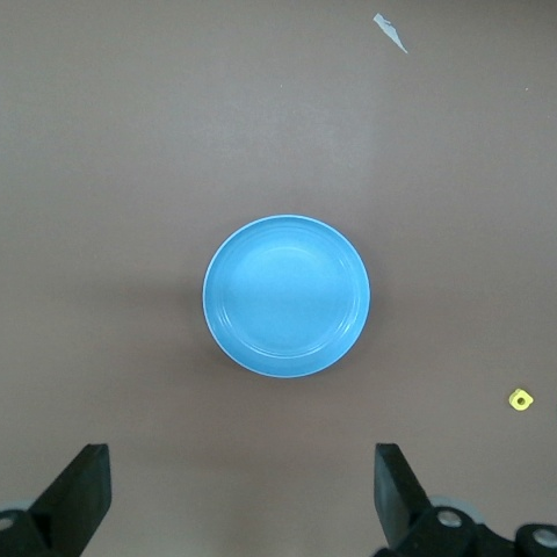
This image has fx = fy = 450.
What translation, sideways and vertical only, points the jaws at the blue plate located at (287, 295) (centimeters)? Roughly is fine.
Answer: 3 cm right and 1 cm up
